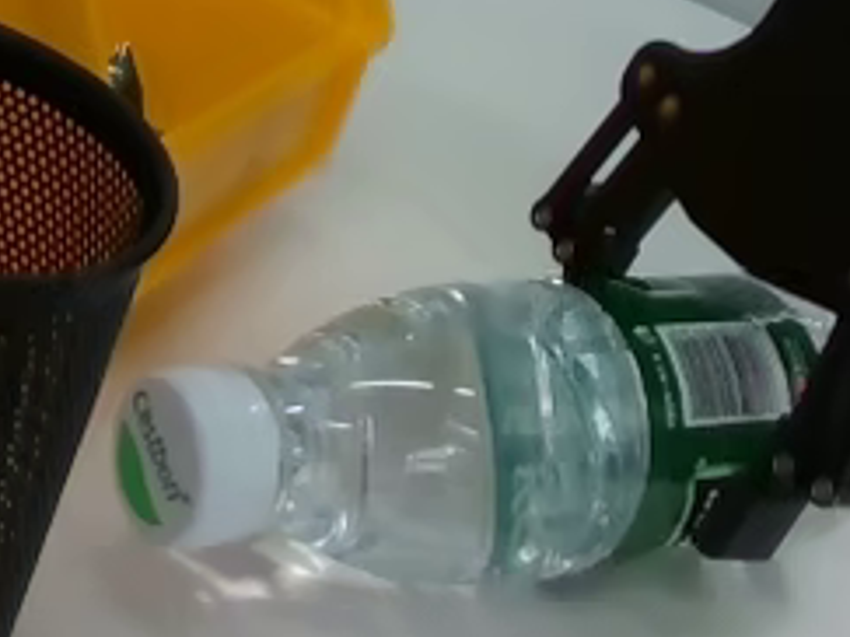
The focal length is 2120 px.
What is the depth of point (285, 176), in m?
0.499
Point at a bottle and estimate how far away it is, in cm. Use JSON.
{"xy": [463, 432], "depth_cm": 40.8}
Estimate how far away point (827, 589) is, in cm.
48.0
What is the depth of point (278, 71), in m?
0.470
